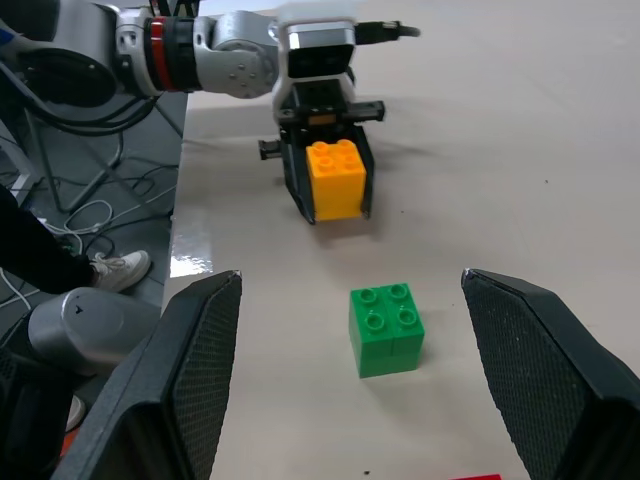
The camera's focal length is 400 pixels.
point <149, 25> depth (from camera):
290 millimetres
closest between point <398, 297> and point <338, 70>:
point <398, 297>
point <415, 422> z-depth:
185 millimetres
point <149, 25> distance from point <338, 70>:
148 millimetres
depth diff point <171, 25> - point <506, 411>:
212 millimetres
depth of point <241, 70>:
303 millimetres
est. distance point <171, 25> to point <506, 411>:
324 millimetres
